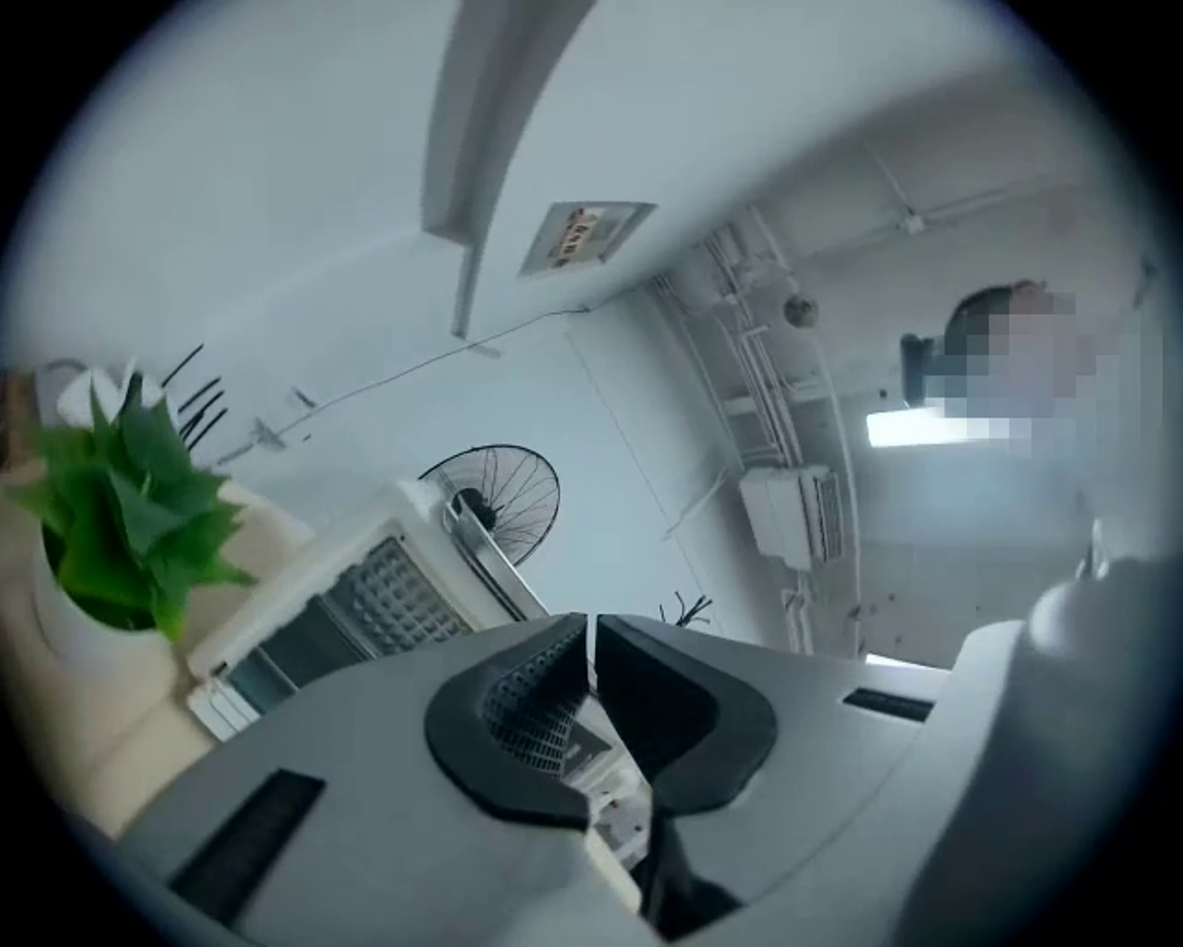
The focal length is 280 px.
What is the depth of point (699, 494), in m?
2.253
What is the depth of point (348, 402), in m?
1.101
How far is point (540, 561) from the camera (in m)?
1.618
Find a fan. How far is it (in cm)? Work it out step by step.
Position in the image: (507, 485)
Edge pixels: (464, 452), (548, 529)
Size in the image = √((548 - 464)² + (529 - 452)²) = 114 px
Real size ≈ 49.6 cm
Depth = focal length · real size / size in the image = 280 · 49.6 / 114 = 121.8 cm
